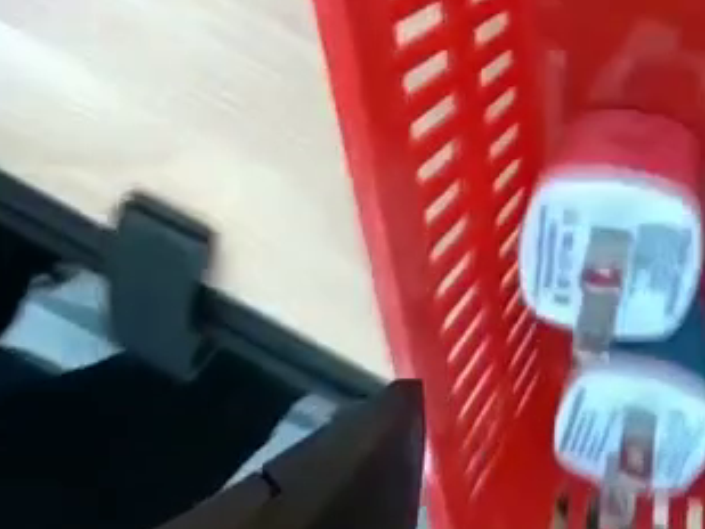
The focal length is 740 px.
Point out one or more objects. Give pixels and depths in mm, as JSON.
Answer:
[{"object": "near-corner red basket", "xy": [432, 210], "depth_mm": 122}]

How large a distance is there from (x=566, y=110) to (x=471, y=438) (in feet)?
0.223

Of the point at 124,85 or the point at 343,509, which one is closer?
the point at 343,509

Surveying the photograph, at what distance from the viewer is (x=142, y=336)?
0.225m

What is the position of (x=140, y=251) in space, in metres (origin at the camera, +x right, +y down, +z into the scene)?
(-0.053, -0.003, 0.207)

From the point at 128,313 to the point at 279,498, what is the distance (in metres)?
0.161

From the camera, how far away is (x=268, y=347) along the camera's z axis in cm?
21.5

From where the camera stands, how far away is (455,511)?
14.3 centimetres

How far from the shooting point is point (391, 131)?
0.109 m

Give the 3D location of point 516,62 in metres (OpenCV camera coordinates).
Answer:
(0.031, -0.037, 0.135)

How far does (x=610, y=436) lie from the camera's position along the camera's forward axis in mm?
137

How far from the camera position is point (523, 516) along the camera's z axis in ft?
0.501

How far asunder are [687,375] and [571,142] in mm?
48

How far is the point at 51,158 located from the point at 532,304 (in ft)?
0.450

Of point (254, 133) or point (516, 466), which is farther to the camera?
point (254, 133)

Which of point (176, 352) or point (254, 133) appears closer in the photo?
point (254, 133)

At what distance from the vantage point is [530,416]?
0.539 feet

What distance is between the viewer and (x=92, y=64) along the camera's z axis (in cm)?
18.8
